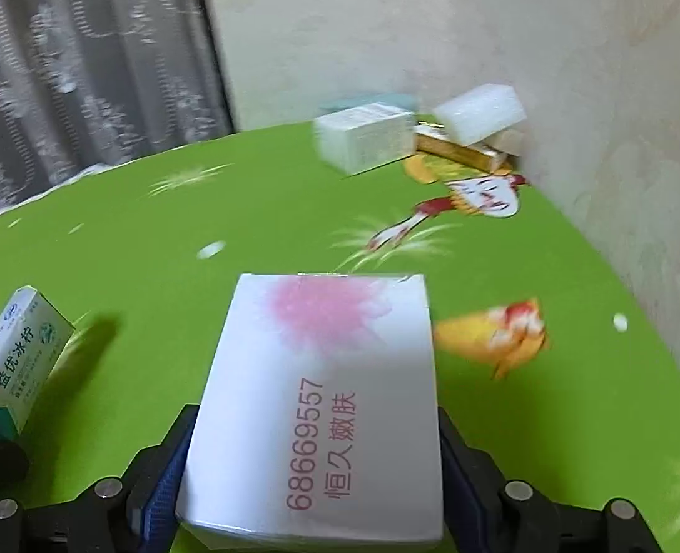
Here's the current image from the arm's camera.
Question: Between the point at (x=98, y=398) and the point at (x=629, y=211), what's closest to the camera?
Answer: The point at (x=98, y=398)

Question: Between the point at (x=299, y=5) and the point at (x=142, y=493), what's closest to the camera?
Answer: The point at (x=142, y=493)

Question: Between the point at (x=187, y=398) and the point at (x=281, y=235), what's closest to the camera?
Answer: The point at (x=187, y=398)

